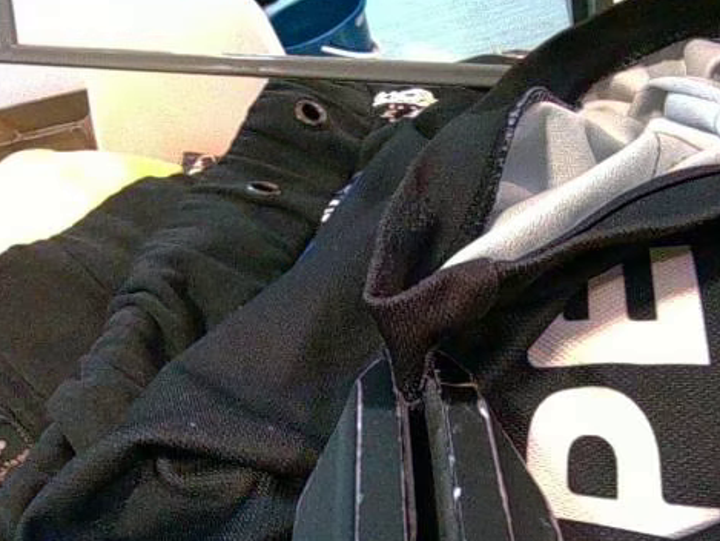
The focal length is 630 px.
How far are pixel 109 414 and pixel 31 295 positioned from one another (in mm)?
74

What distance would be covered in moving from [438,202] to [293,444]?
0.178ft

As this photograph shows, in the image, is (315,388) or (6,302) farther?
(6,302)

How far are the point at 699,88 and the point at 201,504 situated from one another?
0.14 m

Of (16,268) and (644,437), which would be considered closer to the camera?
(644,437)

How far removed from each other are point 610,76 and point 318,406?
134mm

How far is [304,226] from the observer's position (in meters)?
0.23

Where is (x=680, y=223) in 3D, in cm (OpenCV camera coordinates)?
(4.8, -0.7, 9.2)

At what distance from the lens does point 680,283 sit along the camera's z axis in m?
0.11

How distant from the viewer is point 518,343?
9.8 centimetres

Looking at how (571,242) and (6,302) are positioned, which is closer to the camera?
(571,242)

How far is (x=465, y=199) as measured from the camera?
0.12 m

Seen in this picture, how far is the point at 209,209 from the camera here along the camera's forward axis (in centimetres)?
22.6

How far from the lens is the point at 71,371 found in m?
0.19

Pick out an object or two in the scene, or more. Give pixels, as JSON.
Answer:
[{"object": "hanger", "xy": [218, 62]}]

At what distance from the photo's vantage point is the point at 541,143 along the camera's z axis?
12.9 cm

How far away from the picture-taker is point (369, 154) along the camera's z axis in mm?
253

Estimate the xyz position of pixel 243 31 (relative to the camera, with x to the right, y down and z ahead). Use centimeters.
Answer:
(-11.8, -24.1, 63.4)
